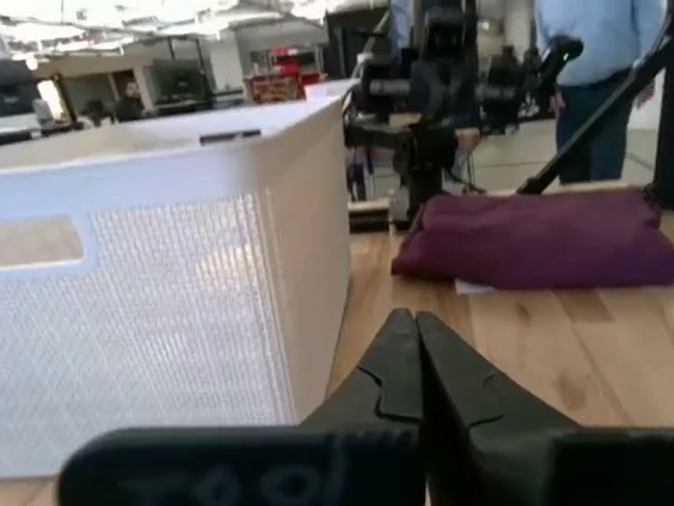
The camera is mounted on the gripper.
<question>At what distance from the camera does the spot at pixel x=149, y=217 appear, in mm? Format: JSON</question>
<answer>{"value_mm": 243}</answer>
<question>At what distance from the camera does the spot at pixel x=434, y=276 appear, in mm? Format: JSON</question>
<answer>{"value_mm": 566}</answer>
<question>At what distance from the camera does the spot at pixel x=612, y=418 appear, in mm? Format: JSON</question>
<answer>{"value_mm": 306}</answer>
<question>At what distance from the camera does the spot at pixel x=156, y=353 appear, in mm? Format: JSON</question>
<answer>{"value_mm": 279}</answer>
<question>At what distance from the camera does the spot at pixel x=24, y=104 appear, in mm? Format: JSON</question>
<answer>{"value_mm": 3974}</answer>
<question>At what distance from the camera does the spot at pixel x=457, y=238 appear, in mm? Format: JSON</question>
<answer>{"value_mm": 529}</answer>
